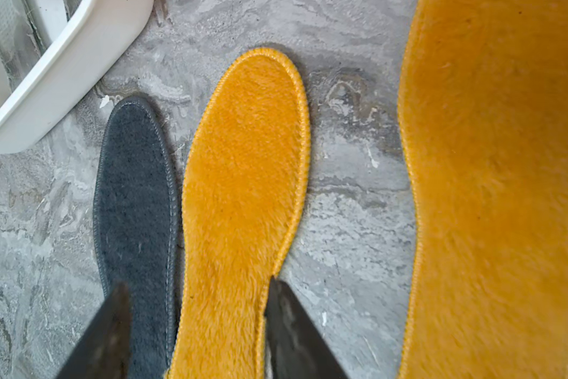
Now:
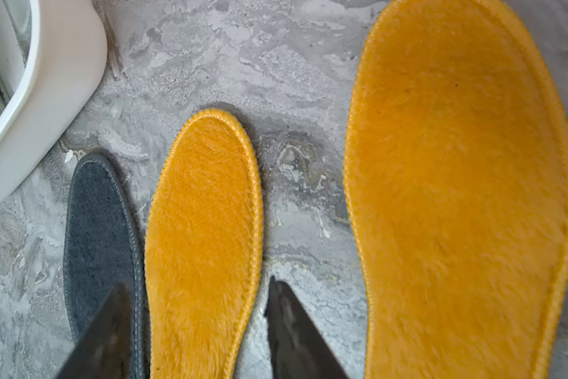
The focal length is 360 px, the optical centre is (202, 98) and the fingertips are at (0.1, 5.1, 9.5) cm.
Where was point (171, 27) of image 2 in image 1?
out of view
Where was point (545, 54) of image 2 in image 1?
out of view
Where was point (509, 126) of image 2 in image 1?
out of view
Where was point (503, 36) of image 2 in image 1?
out of view
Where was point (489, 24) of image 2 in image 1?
out of view
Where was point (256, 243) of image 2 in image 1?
[301, 173]
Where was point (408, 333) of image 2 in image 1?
[460, 248]
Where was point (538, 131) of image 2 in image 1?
out of view
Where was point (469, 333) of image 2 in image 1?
[524, 243]
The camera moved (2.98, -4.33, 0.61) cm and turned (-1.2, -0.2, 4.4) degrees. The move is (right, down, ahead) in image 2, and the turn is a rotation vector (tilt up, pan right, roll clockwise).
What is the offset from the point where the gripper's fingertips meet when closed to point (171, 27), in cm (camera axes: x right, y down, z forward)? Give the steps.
Same point in image 1: out of view, so can't triangulate
Estimated depth: about 24.7 cm
Right of the camera: about -2.1 cm
Down from the camera: about -4.5 cm
Offset = (right, down, depth) - fingertips = (-2.1, -4.5, 24.7) - (0.1, 5.1, 9.5) = (-2.2, -9.6, 15.2) cm
Between the fingers? no
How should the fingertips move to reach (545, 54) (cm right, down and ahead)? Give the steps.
Same point in image 1: out of view, so can't triangulate
Estimated depth: about 13.8 cm
Right of the camera = (x - centre x) * depth / focal length = (545 - 202) * 13.8 / 360 = 13.1 cm
Down from the camera = (y - centre y) * depth / focal length = (54 - 98) * 13.8 / 360 = -1.7 cm
Offset = (right, down, depth) - fingertips = (13.1, -1.7, 13.8) - (0.1, 5.1, 9.5) = (13.0, -6.8, 4.3) cm
Between the fingers? no
